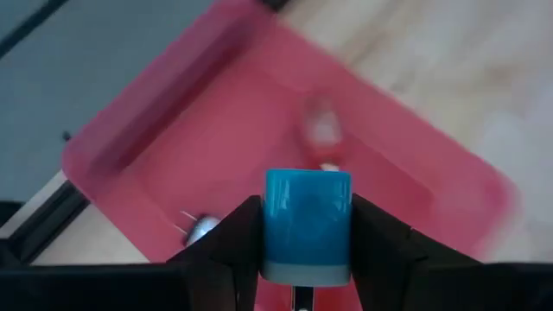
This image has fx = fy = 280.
The z-distance from the camera to the blue cube located at (307, 224) is 8 cm.
